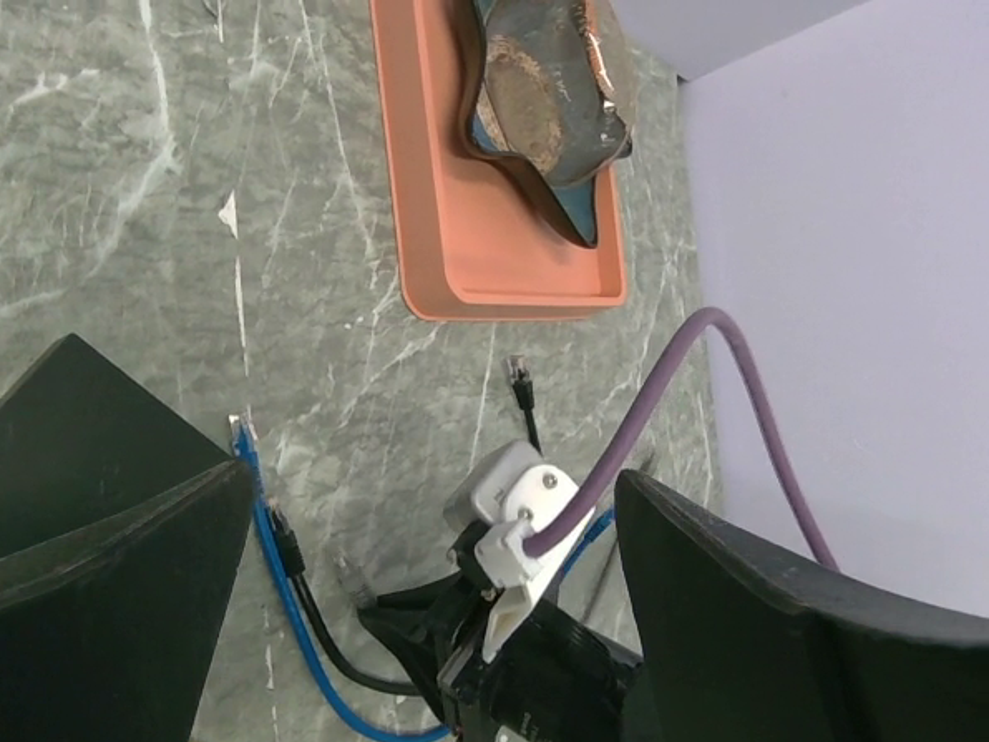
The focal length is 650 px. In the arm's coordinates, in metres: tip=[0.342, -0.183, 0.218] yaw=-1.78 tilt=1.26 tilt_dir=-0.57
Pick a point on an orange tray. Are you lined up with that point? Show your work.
Orange tray: pixel (482, 258)
Where the gripper would land, going straight down: (110, 506)
Offset right in the picture ~ 0.221 m
Offset up in the picture ~ 0.187 m
Picture right, in the arm's axes = (cos(yaw), sin(yaw)) = (cos(-1.78), sin(-1.78)) = (-0.208, -0.978)
Picture up, in the arm's axes = (-sin(yaw), cos(yaw)) = (0.978, -0.208)
Move = offset right * picture right + offset up * picture up = 0.221 * (-0.208, -0.978) + 0.187 * (0.978, -0.208) = (0.137, -0.255) m
Target = tip + move = (0.342, -0.183) + (0.137, -0.255) = (0.479, -0.438) m
Distance to move = sqrt(0.137**2 + (-0.255)**2) = 0.289 m
Lined up (within 0.02 m)? 0.289 >= 0.02, so no
